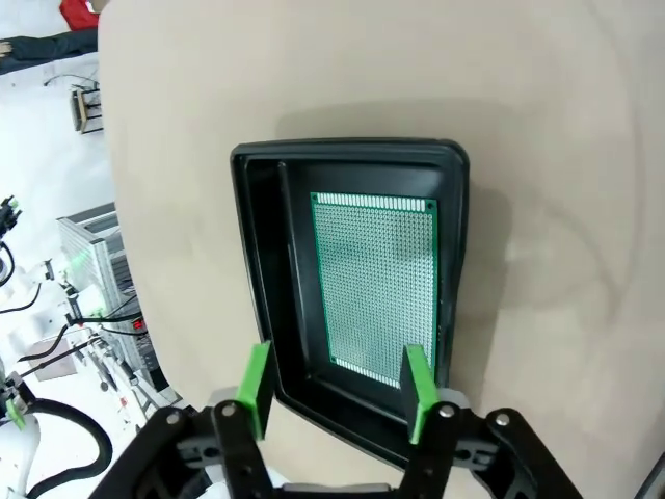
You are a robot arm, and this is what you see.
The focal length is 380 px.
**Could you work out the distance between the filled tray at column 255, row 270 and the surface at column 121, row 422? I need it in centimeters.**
360.2 cm or so.

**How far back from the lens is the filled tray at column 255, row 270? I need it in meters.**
Depth: 0.231 m.

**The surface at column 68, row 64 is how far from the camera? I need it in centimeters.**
Close to 206.8 cm.

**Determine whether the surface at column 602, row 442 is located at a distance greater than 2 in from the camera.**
Yes.

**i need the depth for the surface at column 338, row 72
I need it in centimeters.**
17.7 cm or so.

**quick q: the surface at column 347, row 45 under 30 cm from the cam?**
Yes.

